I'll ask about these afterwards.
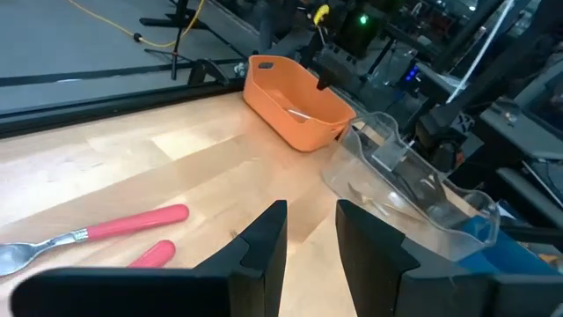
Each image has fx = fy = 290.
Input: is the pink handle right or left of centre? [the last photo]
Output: left
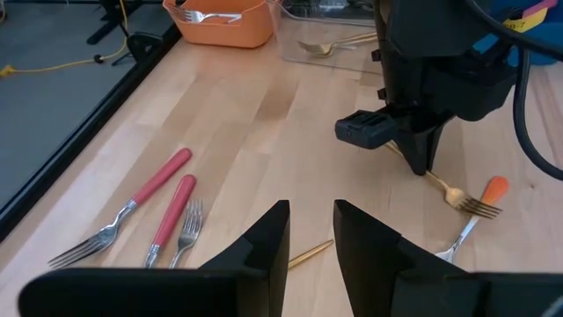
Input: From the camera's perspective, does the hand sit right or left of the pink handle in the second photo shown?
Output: right
